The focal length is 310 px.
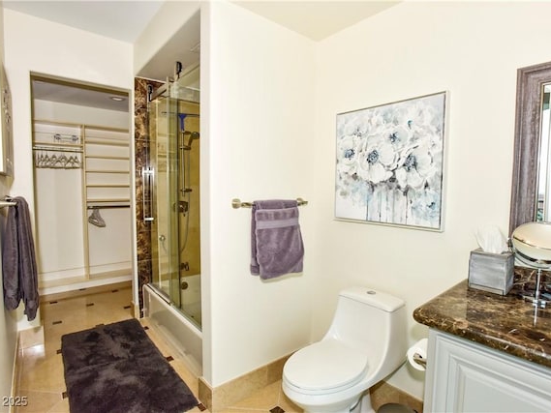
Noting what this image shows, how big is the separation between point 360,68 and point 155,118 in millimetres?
1932

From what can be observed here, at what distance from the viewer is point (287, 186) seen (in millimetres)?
2151

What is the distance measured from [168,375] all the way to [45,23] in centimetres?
284

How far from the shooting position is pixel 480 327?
3.24ft

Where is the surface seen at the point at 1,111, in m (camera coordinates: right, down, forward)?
(-1.32, -0.46, 1.54)

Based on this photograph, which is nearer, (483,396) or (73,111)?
(483,396)

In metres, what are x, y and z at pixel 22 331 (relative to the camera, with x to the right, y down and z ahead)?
(-2.02, 1.00, 2.55)

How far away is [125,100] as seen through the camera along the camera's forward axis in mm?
3866

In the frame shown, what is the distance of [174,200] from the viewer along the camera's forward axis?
269 centimetres

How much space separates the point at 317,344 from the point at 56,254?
3732 mm

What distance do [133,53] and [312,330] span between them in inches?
113

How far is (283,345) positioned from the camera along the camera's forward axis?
2218 millimetres

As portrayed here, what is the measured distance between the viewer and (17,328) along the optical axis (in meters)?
2.51

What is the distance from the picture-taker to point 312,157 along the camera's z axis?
2301mm

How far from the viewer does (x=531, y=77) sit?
1.32 meters

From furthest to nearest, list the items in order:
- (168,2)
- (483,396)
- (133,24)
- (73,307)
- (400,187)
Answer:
(73,307)
(133,24)
(168,2)
(400,187)
(483,396)

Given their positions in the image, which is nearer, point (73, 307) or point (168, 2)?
point (168, 2)

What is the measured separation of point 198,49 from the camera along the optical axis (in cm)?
229

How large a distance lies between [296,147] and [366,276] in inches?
38.9

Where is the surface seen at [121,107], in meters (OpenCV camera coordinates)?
(-2.09, -1.34, 4.28)

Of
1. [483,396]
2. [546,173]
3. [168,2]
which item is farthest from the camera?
[168,2]

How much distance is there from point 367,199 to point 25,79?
2.71 metres

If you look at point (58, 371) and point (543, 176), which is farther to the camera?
point (58, 371)
